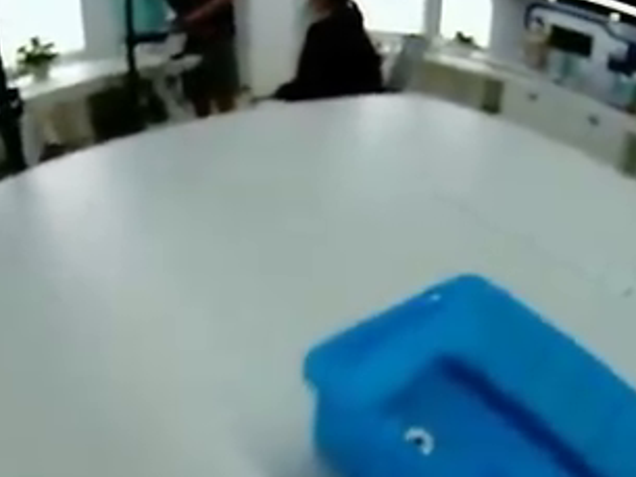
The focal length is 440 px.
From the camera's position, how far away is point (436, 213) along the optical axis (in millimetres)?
433

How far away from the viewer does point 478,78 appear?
2.73 metres

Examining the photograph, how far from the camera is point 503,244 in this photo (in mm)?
389

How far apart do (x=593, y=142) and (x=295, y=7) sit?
254.1cm

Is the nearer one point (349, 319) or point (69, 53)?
point (349, 319)

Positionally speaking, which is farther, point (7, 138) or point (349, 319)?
point (7, 138)

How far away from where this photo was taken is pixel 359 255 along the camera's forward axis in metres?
0.35

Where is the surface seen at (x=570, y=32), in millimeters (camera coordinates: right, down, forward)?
(2480, -2229, 3562)

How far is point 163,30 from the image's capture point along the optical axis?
1563 mm

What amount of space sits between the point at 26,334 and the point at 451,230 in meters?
0.36

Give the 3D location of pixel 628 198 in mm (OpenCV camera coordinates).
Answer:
(512, -101, 605)

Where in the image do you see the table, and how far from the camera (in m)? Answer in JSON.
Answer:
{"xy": [234, 219], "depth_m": 0.394}

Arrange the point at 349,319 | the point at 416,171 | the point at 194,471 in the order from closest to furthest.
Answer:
the point at 194,471, the point at 349,319, the point at 416,171

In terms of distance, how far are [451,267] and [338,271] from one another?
0.09 metres

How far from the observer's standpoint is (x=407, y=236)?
38.4cm

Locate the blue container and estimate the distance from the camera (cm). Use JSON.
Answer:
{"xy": [509, 446], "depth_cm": 19.2}

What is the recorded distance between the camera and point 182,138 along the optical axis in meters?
0.64

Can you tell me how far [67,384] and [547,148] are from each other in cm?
85.0

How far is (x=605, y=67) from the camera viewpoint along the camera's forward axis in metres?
3.53
